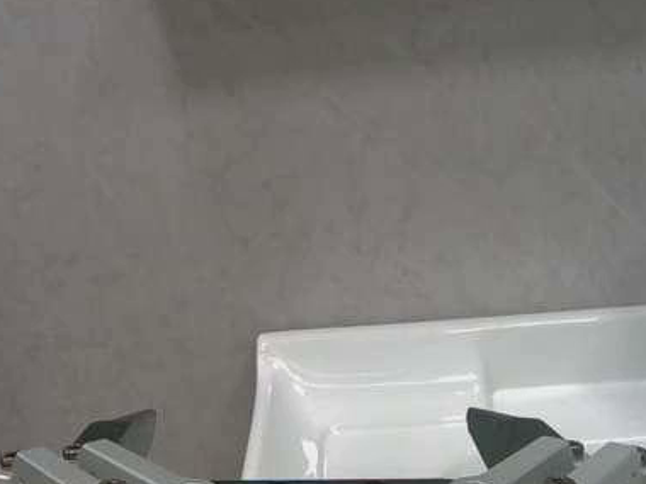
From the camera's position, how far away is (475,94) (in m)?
0.61

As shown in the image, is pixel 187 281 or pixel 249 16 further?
pixel 187 281

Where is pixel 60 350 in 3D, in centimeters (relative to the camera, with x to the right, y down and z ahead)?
(-26.8, 11.1, 66.3)

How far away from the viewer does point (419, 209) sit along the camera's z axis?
0.64m

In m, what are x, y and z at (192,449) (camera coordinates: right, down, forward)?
(-0.138, 0.219, 0.694)

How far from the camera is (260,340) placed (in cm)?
64.5

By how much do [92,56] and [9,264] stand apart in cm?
21.8

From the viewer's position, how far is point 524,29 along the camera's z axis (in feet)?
1.98

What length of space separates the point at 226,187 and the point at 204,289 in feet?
0.34

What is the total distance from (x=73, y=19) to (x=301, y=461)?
0.44 m

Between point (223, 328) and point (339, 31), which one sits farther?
point (223, 328)

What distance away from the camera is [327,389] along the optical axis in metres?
0.62

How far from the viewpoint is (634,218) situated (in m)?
0.65

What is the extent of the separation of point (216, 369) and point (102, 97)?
28.5 centimetres

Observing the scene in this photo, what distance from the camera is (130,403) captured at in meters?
0.68

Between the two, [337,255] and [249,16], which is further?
[337,255]

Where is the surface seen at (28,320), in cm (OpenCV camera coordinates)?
(-29.8, 7.9, 65.5)

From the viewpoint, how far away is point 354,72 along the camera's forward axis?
1.991 feet

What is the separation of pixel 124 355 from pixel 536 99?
46.3 cm

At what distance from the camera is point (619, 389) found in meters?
0.64

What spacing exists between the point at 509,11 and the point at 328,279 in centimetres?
28.8
